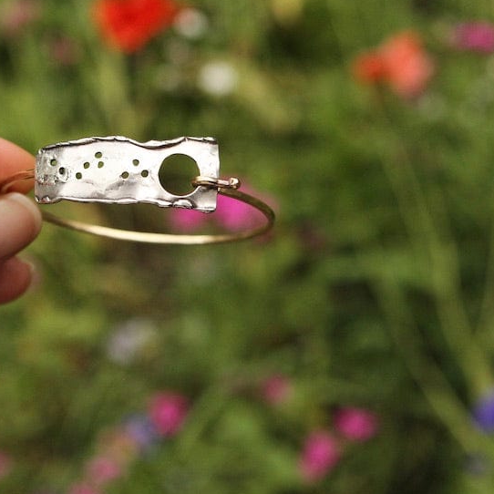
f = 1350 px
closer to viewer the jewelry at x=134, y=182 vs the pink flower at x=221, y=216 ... The jewelry
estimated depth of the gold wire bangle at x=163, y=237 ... 36.8 centimetres
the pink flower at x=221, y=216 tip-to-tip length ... 3.8 centimetres
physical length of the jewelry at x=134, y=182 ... 6.0 centimetres
